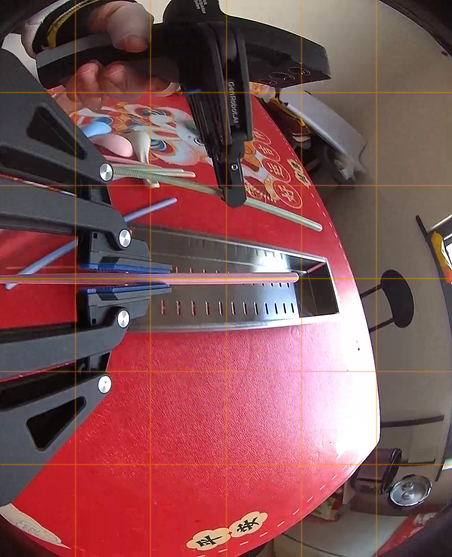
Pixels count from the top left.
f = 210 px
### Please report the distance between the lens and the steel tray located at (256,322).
20.1cm

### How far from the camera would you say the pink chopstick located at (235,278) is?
13.4cm

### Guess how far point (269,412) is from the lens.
21.2cm

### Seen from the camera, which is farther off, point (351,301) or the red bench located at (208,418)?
point (351,301)

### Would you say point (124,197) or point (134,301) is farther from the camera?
point (124,197)

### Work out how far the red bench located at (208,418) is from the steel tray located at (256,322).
11.1cm

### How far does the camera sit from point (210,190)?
17.0cm

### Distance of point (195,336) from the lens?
21.1cm

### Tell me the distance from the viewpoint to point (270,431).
20.2cm

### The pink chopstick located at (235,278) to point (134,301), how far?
6.7cm

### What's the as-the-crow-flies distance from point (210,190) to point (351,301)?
36.5cm

